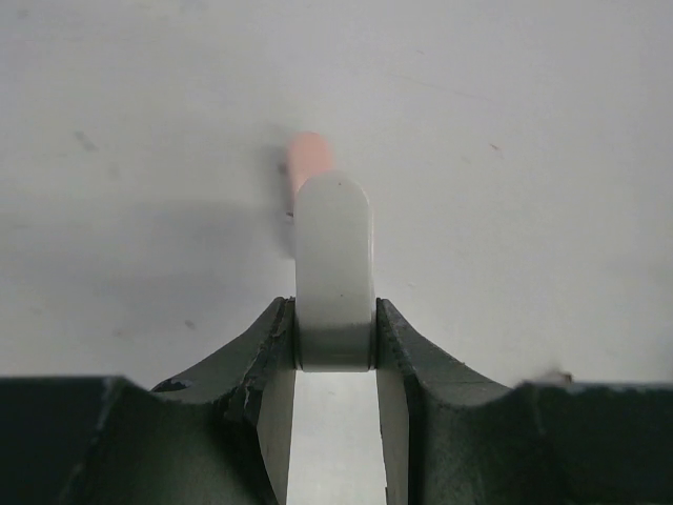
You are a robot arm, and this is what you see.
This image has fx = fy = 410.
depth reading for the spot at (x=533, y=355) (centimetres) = 28
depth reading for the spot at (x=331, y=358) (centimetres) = 13
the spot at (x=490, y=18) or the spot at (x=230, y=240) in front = spot at (x=230, y=240)
